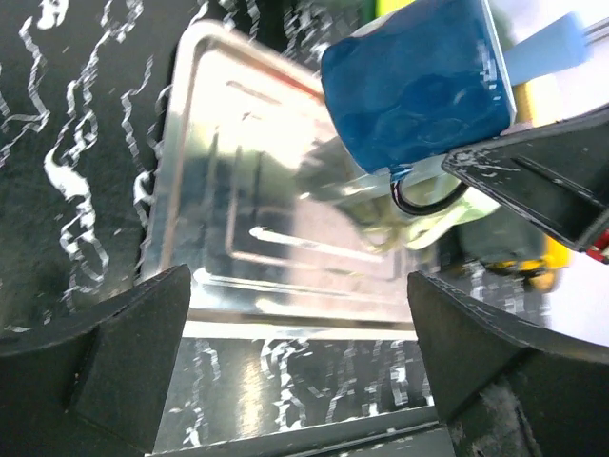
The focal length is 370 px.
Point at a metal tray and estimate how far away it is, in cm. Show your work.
Pixel: (286, 259)
Edges: (277, 333), (281, 57)
Apparent span = sqrt((281 - 277)**2 + (333 - 57)**2) = 276 px
True span ~ 25.8 cm
Depth = focal length * true span / apparent span = 370 * 25.8 / 276 = 34.6 cm
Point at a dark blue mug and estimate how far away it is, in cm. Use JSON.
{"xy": [417, 89], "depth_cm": 19.3}
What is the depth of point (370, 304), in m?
0.398
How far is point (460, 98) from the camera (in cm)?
18.6
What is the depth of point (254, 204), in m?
0.326
